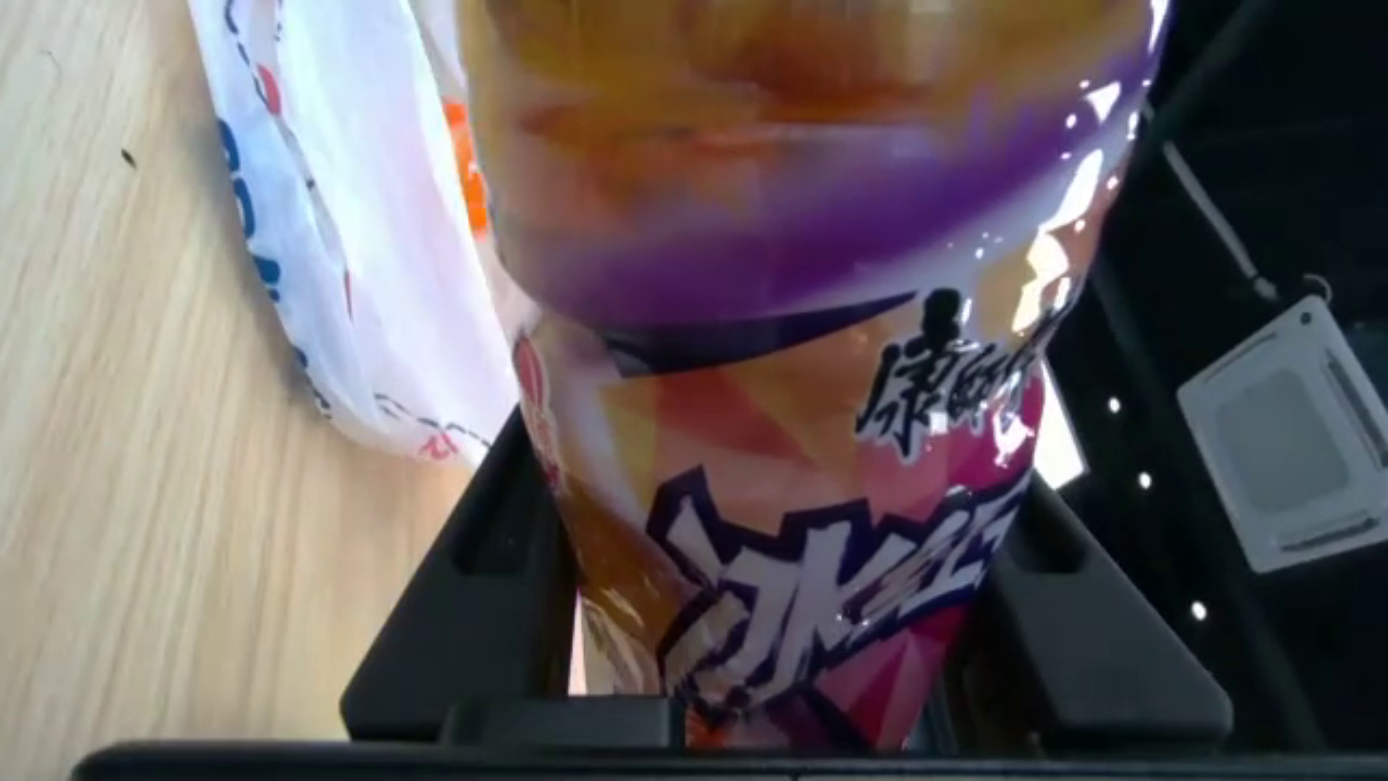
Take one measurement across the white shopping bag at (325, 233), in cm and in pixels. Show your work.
Real size: about 6.4 cm
Edge pixels: (252, 253), (461, 198)
Size in the image = sqrt((461 - 252)^2 + (253 - 198)^2) = 216 px
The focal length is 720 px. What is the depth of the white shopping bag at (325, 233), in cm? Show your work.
Depth = focal length * real size / size in the image = 720 * 6.4 / 216 = 21.3 cm
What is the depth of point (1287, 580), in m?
2.976
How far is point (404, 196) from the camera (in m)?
0.224
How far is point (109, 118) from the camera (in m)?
0.167
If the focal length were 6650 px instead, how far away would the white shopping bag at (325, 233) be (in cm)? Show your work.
Depth = focal length * real size / size in the image = 6650 * 6.4 / 216 = 197.0 cm
